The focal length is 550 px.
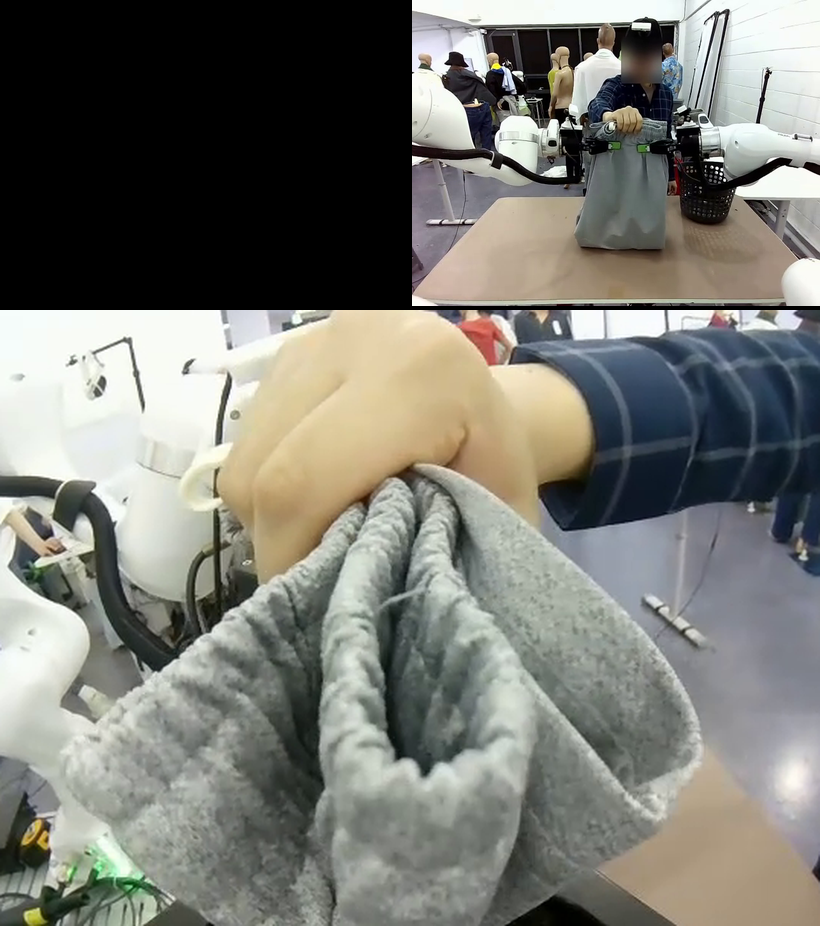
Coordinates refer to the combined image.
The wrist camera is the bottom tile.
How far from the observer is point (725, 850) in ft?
1.565

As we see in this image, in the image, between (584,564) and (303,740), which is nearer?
(303,740)

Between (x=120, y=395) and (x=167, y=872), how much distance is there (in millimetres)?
2587

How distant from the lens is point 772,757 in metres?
1.603

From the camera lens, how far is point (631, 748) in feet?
0.269

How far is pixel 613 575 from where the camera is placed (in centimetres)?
292.2

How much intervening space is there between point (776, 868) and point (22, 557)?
3.043 m

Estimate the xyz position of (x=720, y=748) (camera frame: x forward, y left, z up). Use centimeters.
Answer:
(170.4, -109.6, -45.4)

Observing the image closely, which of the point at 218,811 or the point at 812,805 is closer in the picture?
the point at 218,811

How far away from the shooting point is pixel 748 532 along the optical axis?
3196mm

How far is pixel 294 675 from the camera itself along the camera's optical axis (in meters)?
0.086

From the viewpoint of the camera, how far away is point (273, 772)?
0.268 ft

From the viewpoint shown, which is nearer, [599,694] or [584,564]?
[599,694]

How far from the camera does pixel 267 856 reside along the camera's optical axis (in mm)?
79

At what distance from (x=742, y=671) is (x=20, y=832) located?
2.443m

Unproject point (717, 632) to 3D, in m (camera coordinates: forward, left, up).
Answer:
(2.295, -1.423, -0.059)

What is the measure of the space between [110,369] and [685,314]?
15.463 feet
